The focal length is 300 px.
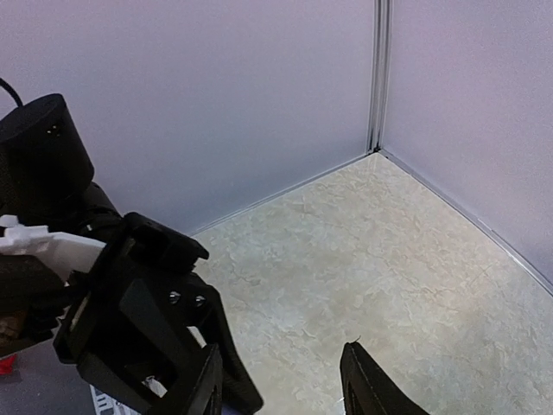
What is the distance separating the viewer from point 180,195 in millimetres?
596

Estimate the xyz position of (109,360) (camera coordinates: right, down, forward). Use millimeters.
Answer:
(-81, 74, 113)

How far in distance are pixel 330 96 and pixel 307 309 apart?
47.4 cm

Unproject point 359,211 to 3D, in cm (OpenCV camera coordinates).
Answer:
(17.9, 1.1, 62.5)

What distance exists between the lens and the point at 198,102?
50.5 centimetres

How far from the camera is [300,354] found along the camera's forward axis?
0.420 metres

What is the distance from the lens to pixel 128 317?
0.111 meters

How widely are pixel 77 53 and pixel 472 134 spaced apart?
74.8 centimetres

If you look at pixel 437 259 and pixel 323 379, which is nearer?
pixel 323 379

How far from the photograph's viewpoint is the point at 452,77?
1.636 ft

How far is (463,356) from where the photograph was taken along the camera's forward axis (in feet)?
1.208

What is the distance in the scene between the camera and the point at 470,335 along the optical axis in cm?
39.2

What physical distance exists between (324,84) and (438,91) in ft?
0.854

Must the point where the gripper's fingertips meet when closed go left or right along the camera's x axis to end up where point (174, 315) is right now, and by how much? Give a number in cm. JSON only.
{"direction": "left", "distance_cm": 4.6}

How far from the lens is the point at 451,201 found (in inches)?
24.44

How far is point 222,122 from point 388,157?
1.515 ft

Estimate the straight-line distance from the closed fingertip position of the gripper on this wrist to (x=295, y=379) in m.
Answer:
0.363

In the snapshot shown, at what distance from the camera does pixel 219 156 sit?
595mm

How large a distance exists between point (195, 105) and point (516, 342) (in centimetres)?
72.3

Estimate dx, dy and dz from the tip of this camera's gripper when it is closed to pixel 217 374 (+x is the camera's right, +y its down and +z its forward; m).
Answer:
(-0.021, 0.004, -0.007)

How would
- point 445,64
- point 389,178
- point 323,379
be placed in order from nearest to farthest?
point 323,379 < point 445,64 < point 389,178

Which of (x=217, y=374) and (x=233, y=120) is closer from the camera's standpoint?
(x=217, y=374)

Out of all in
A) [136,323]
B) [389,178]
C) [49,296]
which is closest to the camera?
[49,296]

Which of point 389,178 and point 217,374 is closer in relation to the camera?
point 217,374

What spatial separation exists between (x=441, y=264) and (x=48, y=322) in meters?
0.585

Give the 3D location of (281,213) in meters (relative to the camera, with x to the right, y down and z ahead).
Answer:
(0.008, 0.015, 0.646)

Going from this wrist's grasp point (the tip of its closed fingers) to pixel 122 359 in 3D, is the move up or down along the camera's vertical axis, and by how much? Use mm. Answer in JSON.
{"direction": "down", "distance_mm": 24}
